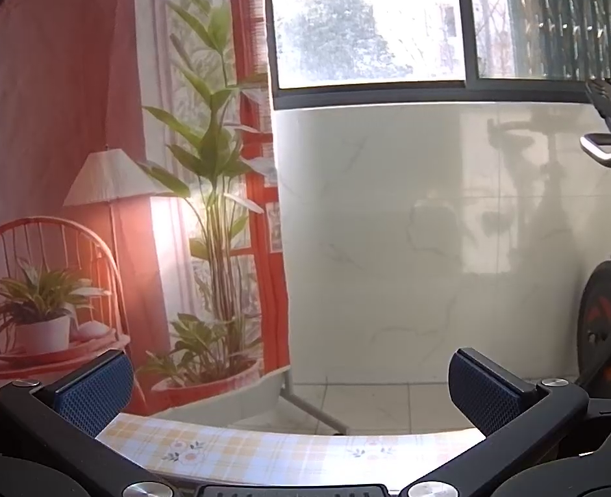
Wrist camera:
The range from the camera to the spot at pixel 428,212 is 162.1 centimeters.
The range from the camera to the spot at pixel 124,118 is 114.4 centimeters.
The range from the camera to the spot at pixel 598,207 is 154.3 centimeters.
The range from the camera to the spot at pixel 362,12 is 158.0 centimeters.
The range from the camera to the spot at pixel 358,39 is 160.4 centimeters.
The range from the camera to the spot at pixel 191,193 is 130.0 centimeters.
